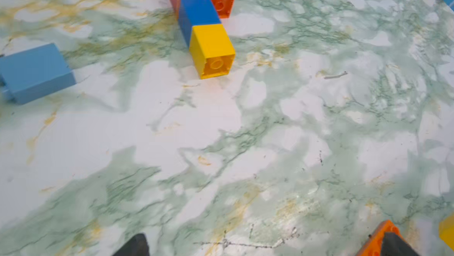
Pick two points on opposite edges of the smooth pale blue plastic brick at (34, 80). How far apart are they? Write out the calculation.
True size ~ 3.6 cm
Opposite edges: (24, 51), (41, 97)
Size in pixels = sqrt((41 - 24)**2 + (97 - 51)**2) = 49 px
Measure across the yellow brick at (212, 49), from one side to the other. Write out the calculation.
True size ~ 4.2 cm
Opposite edges: (191, 54), (232, 45)
Size in pixels = sqrt((232 - 191)**2 + (54 - 45)**2) = 42 px
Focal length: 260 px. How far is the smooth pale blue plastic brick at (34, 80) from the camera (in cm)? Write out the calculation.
Depth = focal length * true size / size in pixels = 260 * 3.6 / 49 = 19.1 cm
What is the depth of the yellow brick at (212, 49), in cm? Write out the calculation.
Depth = focal length * true size / size in pixels = 260 * 4.2 / 42 = 26.0 cm
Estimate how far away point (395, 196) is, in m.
0.272
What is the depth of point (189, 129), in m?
0.231
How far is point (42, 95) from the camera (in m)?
0.202
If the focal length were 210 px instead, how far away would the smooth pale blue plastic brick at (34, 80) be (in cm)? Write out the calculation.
Depth = focal length * true size / size in pixels = 210 * 3.6 / 49 = 15.4 cm
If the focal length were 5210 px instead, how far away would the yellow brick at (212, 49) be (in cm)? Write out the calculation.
Depth = focal length * true size / size in pixels = 5210 * 4.2 / 42 = 521.0 cm
